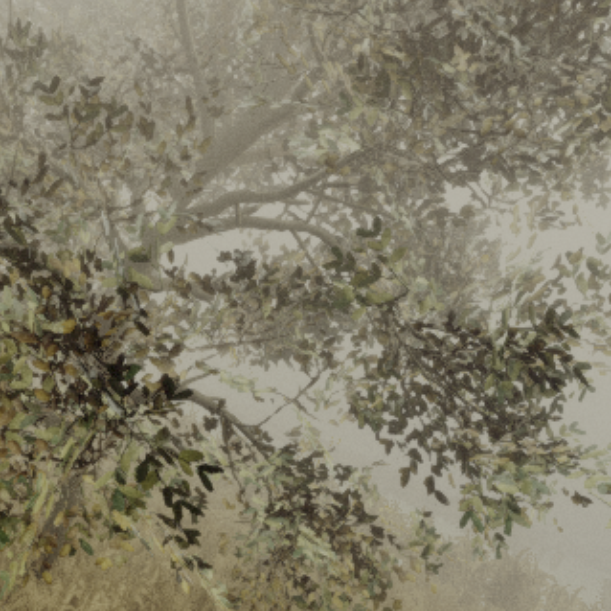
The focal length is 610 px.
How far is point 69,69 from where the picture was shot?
26.8ft

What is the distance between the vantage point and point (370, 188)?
6573 mm

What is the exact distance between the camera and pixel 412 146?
4829 mm

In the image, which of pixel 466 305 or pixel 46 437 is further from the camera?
pixel 466 305

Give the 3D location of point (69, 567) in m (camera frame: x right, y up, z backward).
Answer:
(-2.71, -3.01, -6.52)

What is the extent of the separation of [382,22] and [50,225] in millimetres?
6674

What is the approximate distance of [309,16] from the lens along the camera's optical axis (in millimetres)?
6038

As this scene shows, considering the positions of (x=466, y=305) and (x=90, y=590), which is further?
(x=466, y=305)

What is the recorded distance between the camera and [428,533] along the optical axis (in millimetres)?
6832

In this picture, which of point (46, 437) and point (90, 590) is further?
point (90, 590)

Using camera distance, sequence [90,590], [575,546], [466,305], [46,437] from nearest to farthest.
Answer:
[46,437], [90,590], [466,305], [575,546]

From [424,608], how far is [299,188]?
9875 mm

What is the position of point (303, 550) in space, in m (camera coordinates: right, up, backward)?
(-0.04, -2.24, -5.41)

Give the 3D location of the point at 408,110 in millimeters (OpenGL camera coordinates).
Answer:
(711, 1387, -4680)

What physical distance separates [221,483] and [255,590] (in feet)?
33.5

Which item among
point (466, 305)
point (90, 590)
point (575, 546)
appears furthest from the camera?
point (575, 546)

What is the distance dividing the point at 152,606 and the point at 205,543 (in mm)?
3915

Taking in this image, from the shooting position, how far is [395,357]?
5617 millimetres

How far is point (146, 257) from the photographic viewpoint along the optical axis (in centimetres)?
397
